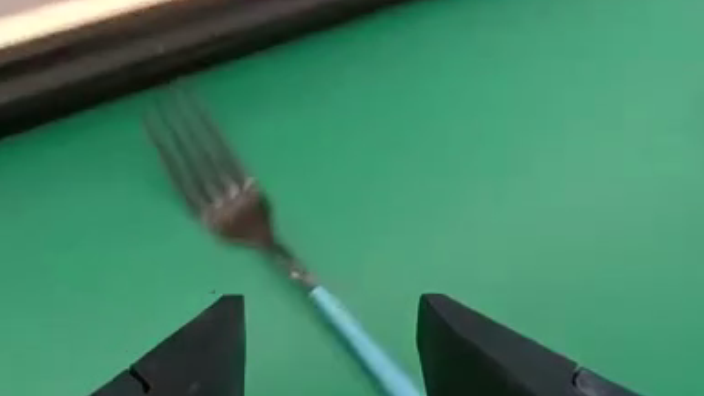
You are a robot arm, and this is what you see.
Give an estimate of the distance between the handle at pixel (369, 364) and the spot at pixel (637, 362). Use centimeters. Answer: approx. 9.7 centimeters
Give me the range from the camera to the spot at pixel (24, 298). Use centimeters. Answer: approx. 15.9 centimeters
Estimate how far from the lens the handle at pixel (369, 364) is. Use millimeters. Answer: approx. 181 millimeters
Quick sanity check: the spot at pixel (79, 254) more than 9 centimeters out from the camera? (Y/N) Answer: Y
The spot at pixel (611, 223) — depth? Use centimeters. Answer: approx. 23.3 centimeters
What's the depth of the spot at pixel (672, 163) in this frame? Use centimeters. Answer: approx. 25.5 centimeters
